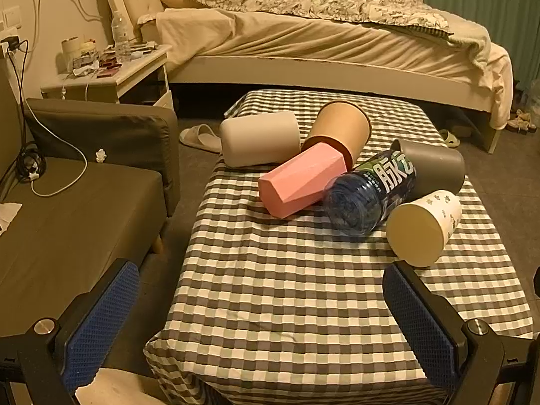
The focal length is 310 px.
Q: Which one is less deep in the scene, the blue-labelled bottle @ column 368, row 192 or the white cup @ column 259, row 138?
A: The blue-labelled bottle, it seems.
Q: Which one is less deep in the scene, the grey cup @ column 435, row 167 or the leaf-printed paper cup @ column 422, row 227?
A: The leaf-printed paper cup, it seems.
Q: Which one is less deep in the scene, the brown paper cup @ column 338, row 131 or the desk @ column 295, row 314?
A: The desk, it seems.
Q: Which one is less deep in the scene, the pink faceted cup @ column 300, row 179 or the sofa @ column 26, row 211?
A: The pink faceted cup, it seems.
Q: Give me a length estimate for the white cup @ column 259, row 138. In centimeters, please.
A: Approximately 10.5 cm.
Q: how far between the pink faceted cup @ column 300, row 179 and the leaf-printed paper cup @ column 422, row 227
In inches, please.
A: About 5.6 in.
